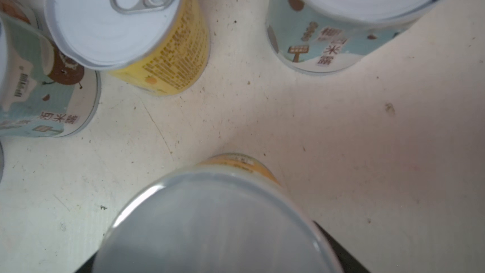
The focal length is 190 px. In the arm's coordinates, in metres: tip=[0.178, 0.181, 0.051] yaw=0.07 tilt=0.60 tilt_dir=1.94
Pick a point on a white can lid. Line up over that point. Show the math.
White can lid: at (106, 37)
Where the gripper would land: (214, 232)
Error right in the picture ~ -0.050 m
Error up in the picture ~ 0.090 m
Picture right, in the arm's axes = (cos(yaw), sin(yaw)) = (cos(0.07), sin(0.07)) = (0.998, 0.070)
Picture up, in the arm's axes = (-sin(yaw), cos(yaw)) = (-0.070, 0.998)
Move = error right * picture right + error up * picture up = -0.050 * (0.998, 0.070) + 0.090 * (-0.070, 0.998) = (-0.056, 0.086) m
Goal = tip + move = (0.178, 0.181) + (-0.056, 0.086) = (0.122, 0.267) m
Length of the move = sqrt((-0.056)**2 + 0.086**2) = 0.103 m
Lined up before moving (within 0.02 m)? 0.103 >= 0.02, so no
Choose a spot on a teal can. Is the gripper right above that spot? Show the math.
Teal can: at (345, 2)
Where the gripper would land: (214, 232)
Error right in the picture ~ 0.058 m
Error up in the picture ~ 0.093 m
Picture right, in the arm's axes = (cos(yaw), sin(yaw)) = (cos(0.07), sin(0.07)) = (0.998, 0.070)
Picture up, in the arm's axes = (-sin(yaw), cos(yaw)) = (-0.070, 0.998)
Move = error right * picture right + error up * picture up = 0.058 * (0.998, 0.070) + 0.093 * (-0.070, 0.998) = (0.051, 0.097) m
Goal = tip + move = (0.178, 0.181) + (0.051, 0.097) = (0.229, 0.278) m
Length of the move = sqrt(0.051**2 + 0.097**2) = 0.110 m
Lined up (within 0.02 m)? 0.110 >= 0.02, so no
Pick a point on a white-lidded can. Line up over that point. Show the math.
White-lidded can: at (27, 92)
Where the gripper would land: (214, 232)
Error right in the picture ~ -0.106 m
Error up in the picture ~ 0.069 m
Picture right, in the arm's axes = (cos(yaw), sin(yaw)) = (cos(0.07), sin(0.07)) = (0.998, 0.070)
Picture up, in the arm's axes = (-sin(yaw), cos(yaw)) = (-0.070, 0.998)
Move = error right * picture right + error up * picture up = -0.106 * (0.998, 0.070) + 0.069 * (-0.070, 0.998) = (-0.111, 0.061) m
Goal = tip + move = (0.178, 0.181) + (-0.111, 0.061) = (0.067, 0.242) m
Length of the move = sqrt((-0.111)**2 + 0.061**2) = 0.127 m
Lined up before moving (within 0.02 m)? 0.127 >= 0.02, so no
